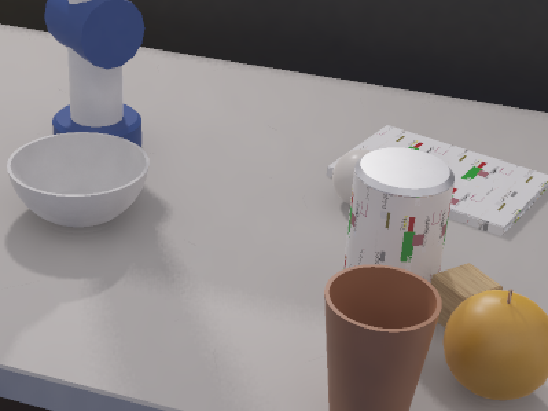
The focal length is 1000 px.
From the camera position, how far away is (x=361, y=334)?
0.598 metres

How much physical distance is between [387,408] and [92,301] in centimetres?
25.3

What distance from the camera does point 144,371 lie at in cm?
69.4

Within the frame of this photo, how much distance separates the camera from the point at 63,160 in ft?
2.966

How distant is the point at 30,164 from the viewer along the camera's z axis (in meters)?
0.882

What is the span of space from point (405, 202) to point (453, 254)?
0.153 m

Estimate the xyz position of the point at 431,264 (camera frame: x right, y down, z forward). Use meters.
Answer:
(0.118, 0.044, 0.755)

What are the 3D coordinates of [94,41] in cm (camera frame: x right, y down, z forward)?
(-16.0, -14.6, 89.1)

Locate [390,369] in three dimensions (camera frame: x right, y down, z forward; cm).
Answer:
(7.1, 9.9, 61.0)

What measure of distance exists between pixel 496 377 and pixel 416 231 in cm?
12.6

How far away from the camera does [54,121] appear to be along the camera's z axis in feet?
3.148

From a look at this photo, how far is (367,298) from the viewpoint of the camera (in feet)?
2.167

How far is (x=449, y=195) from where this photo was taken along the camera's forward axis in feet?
2.415

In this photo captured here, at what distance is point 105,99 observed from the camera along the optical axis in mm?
938

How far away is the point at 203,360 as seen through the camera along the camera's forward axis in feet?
2.324
